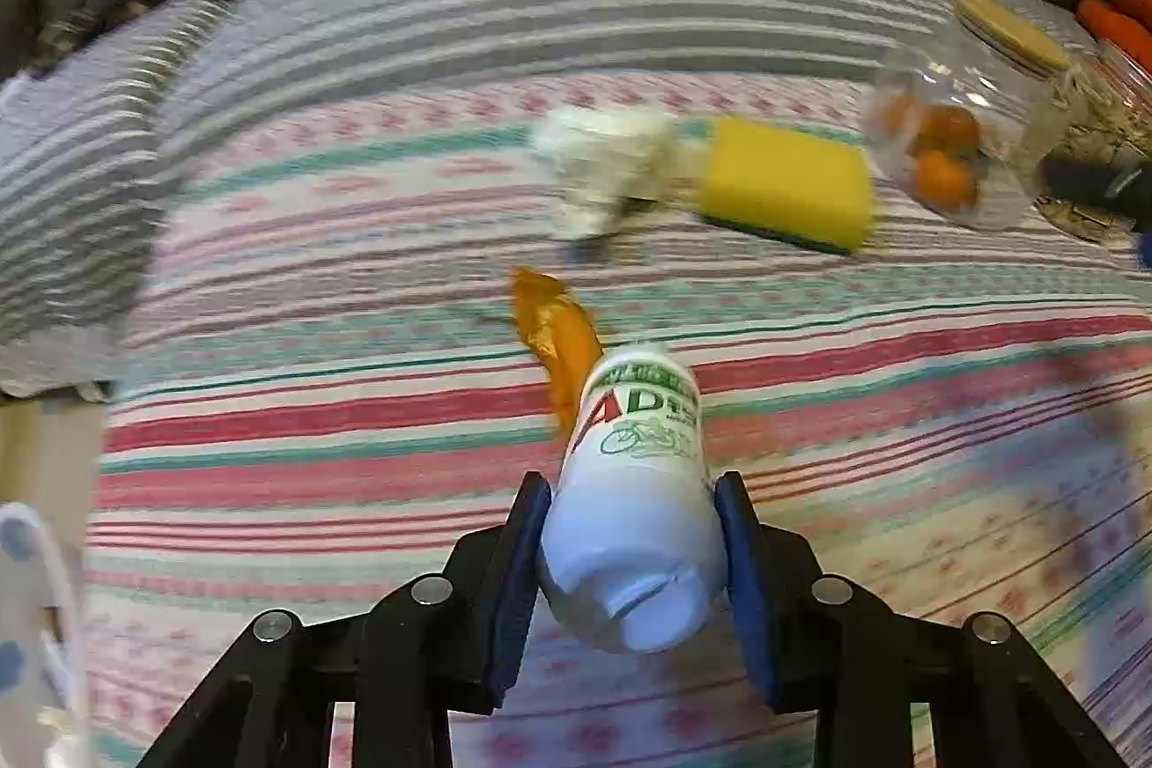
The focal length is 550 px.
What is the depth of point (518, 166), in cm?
27.0
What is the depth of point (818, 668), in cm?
6.6
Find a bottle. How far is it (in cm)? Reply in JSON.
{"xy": [633, 565], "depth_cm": 9.2}
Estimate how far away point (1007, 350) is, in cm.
24.0
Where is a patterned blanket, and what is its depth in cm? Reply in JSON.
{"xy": [976, 418], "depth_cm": 21.5}
